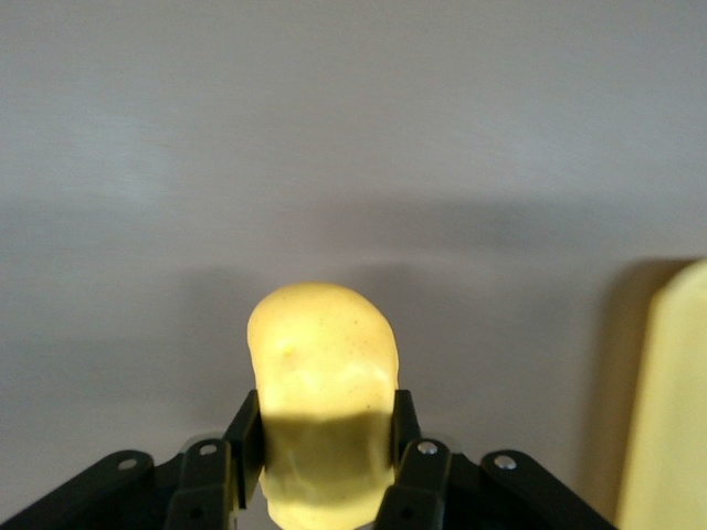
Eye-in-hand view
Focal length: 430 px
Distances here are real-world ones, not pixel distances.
how far between point [7, 345] and point [408, 401]
Answer: 226 millimeters
how far between point [278, 362] and point [192, 23]
Answer: 182 millimeters
how far between point [339, 404] and point [212, 184]
Answer: 148 millimeters
Point [132, 43] vs point [339, 404], which is nearer the lens?
Answer: Point [339, 404]
So which is further, point [408, 401] or point [7, 345]?
Answer: Point [7, 345]
